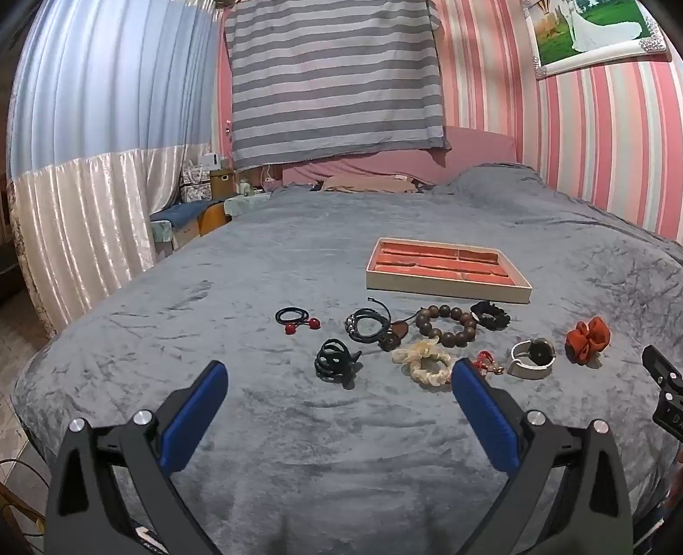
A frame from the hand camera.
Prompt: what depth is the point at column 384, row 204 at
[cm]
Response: approx. 133.2 cm

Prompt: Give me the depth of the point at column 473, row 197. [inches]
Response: approx. 58.6 in

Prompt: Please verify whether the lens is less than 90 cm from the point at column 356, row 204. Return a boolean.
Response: false

